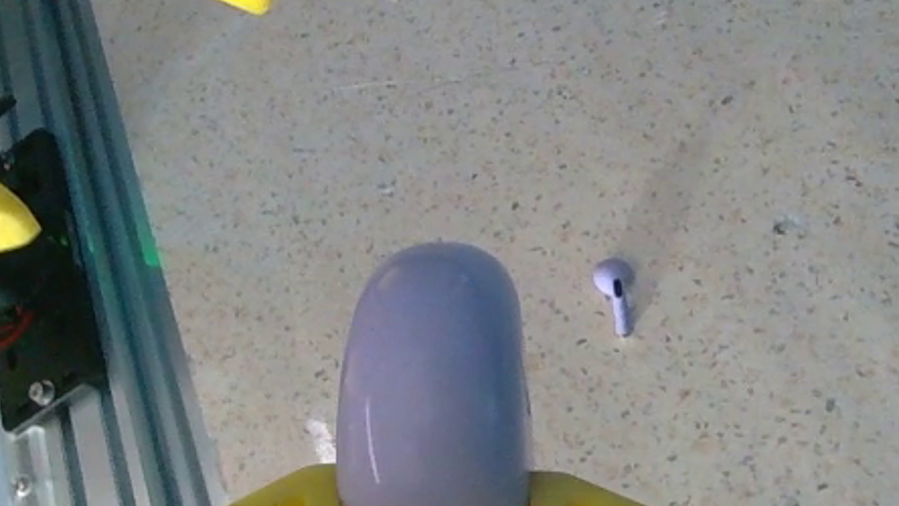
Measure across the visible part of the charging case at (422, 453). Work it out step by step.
Real span ≈ 1.9 cm
Endpoints: (339, 453), (527, 453)
Span in pixels = 527 - 339 = 188 px
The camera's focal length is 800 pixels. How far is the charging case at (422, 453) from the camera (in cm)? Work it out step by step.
Distance = focal length * real span / span in pixels = 800 * 1.9 / 188 = 8.1 cm
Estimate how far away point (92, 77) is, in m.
0.555
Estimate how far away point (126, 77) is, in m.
0.532
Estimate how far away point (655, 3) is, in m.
0.384
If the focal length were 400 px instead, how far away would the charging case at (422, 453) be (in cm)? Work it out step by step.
Distance = focal length * real span / span in pixels = 400 * 1.9 / 188 = 4.0 cm
